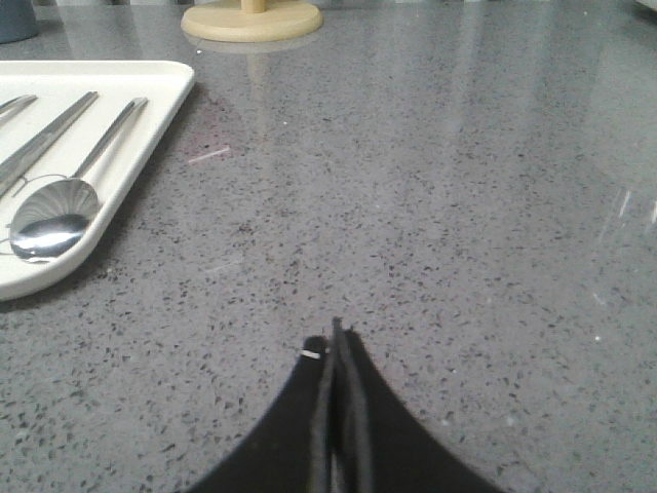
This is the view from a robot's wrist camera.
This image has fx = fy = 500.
Work out how far the tray at [134, 123] is from the camera's viewpoint. No need to be exact. 333 mm
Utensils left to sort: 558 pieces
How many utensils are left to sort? There are 558 pieces left to sort.
Depth of the spoon at [54, 220] from the viewer? No need to be exact. 226 mm
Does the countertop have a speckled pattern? Yes, the countertop has a speckled pattern.
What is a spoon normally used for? A spoon is normally used for eating, stirring or scooping food.
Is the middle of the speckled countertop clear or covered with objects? The middle of the countertop is clear.
Kindly provide the distance between the spoon at [54, 220] and the tray at [134, 123]. No need to be exact. 126 mm
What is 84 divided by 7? It is 12.
